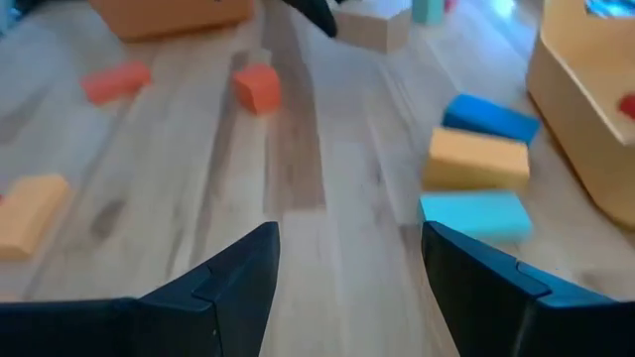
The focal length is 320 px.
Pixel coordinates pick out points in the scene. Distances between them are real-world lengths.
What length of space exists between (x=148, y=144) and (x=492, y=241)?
0.271 metres

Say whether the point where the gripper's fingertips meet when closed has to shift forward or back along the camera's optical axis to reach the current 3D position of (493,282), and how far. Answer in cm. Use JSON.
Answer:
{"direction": "back", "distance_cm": 4.1}

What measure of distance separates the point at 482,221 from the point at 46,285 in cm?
26.3

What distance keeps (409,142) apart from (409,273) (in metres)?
0.113

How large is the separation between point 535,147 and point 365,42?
0.159 meters

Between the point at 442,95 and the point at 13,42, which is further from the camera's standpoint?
the point at 13,42

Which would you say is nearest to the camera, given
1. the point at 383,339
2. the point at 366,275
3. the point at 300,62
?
the point at 383,339

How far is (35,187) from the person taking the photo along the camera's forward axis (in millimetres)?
225

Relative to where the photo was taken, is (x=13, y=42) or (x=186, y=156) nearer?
(x=186, y=156)

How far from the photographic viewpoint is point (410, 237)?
0.203 m

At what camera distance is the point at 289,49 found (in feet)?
1.212

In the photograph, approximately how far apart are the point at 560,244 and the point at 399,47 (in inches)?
7.43

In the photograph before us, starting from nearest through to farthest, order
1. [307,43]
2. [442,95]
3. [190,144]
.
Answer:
[190,144] → [442,95] → [307,43]

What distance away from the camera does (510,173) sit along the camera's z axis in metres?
0.197

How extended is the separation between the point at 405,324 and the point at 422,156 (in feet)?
0.421

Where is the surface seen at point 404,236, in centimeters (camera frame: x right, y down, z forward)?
(5.1, 3.6, 20.4)

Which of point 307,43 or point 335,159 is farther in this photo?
point 307,43

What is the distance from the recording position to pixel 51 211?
224 millimetres

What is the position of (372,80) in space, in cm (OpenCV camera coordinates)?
(4.9, -9.7, 31.9)

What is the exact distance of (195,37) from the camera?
0.401 m

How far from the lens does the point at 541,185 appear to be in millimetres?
225

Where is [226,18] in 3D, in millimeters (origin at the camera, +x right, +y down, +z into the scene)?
(-123, -204, 407)

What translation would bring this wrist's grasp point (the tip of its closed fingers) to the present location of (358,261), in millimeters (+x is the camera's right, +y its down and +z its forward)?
(11, 31, 85)

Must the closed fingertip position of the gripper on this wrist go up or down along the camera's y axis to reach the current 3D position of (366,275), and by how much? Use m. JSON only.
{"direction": "down", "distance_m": 0.037}

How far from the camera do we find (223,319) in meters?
0.063

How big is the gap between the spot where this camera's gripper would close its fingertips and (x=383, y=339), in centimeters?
8.7

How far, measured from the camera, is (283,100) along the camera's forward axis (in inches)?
11.99
